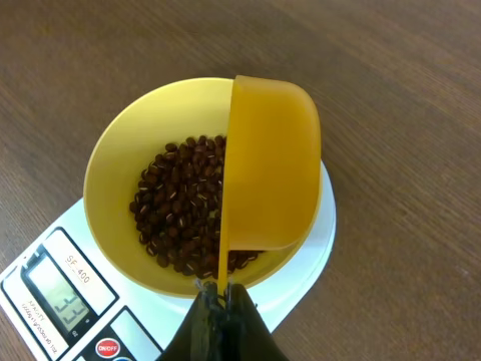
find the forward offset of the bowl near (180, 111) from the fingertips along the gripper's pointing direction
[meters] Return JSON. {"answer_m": 0.125}
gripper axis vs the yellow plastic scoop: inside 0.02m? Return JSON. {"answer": false}
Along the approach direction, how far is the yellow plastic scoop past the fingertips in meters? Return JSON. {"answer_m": 0.034}
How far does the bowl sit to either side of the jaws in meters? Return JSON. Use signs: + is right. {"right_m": -0.029}
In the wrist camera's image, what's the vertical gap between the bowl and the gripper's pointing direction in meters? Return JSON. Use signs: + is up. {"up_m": 0.027}
